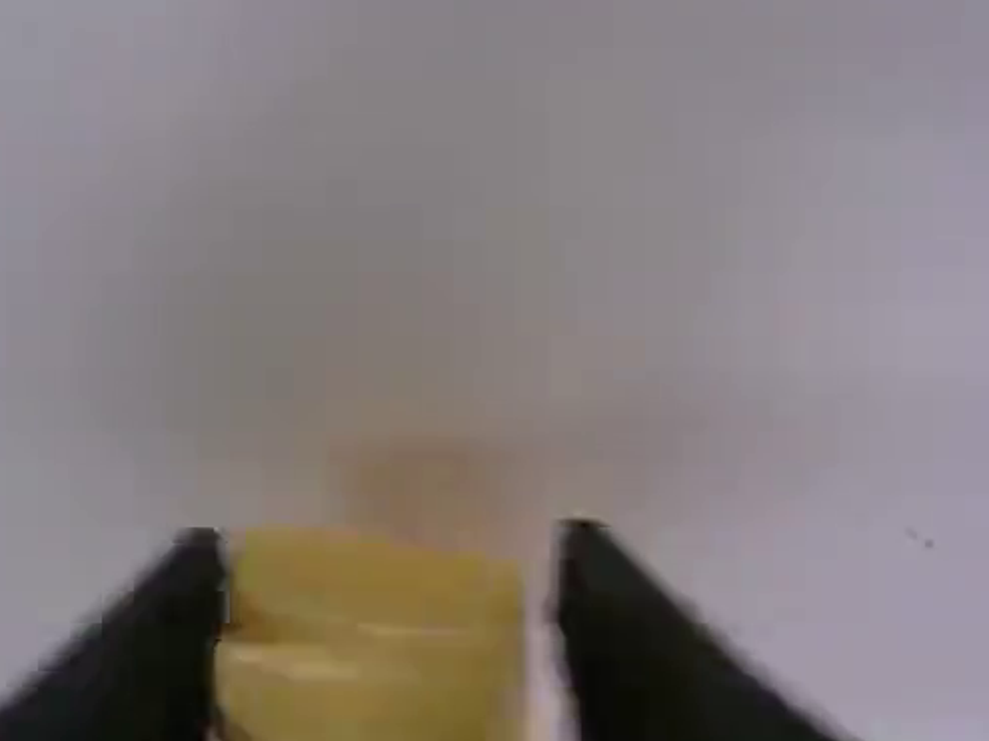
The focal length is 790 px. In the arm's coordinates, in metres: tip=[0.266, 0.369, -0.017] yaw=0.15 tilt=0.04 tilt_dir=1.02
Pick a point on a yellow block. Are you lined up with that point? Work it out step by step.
Yellow block: at (374, 654)
Going straight down, the gripper lands at: (394, 474)
Offset right in the picture ≈ -0.002 m
Offset up in the picture ≈ -0.009 m
Picture right, in the arm's axes = (cos(yaw), sin(yaw)) = (cos(0.15), sin(0.15)) = (0.989, 0.149)
Picture up, in the arm's axes = (-sin(yaw), cos(yaw)) = (-0.149, 0.989)
Move = offset right · picture right + offset up · picture up = -0.002 · (0.989, 0.149) + (-0.009) · (-0.149, 0.989) = (-0.001, -0.009) m
Target = tip + move = (0.266, 0.369) + (-0.001, -0.009) = (0.265, 0.360) m
Distance to move = √((-0.001)² + (-0.009)²) = 0.009 m
Lined up (within 0.02 m)? 0.009 < 0.02, so yes
